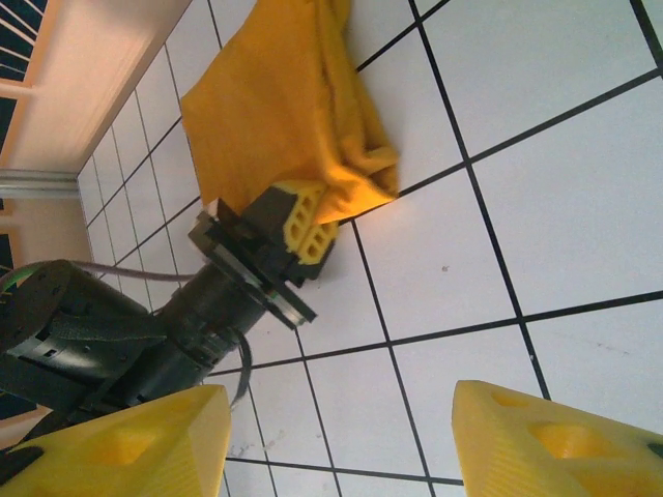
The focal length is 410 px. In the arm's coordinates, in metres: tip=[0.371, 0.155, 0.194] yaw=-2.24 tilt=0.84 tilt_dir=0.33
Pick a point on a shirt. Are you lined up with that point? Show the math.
Shirt: at (274, 109)
Going straight down, the gripper lands at: (564, 300)
Gap right in the image: about -0.215 m
Gap up in the image: about 0.145 m
Image right, in the arm's axes = (cos(yaw), sin(yaw)) = (cos(-2.24), sin(-2.24)) = (-0.620, -0.784)
Image up, in the arm's axes = (-sin(yaw), cos(yaw)) = (0.784, -0.620)
Move = gap right * image right + gap up * image up = -0.215 * (-0.620, -0.784) + 0.145 * (0.784, -0.620) = (0.247, 0.079) m
Goal = tip + move = (0.371, 0.155) + (0.247, 0.079) = (0.618, 0.234) m
Distance to move = sqrt(0.247^2 + 0.079^2) = 0.259 m
Lined up (within 0.02 m)? 0.259 >= 0.02, so no
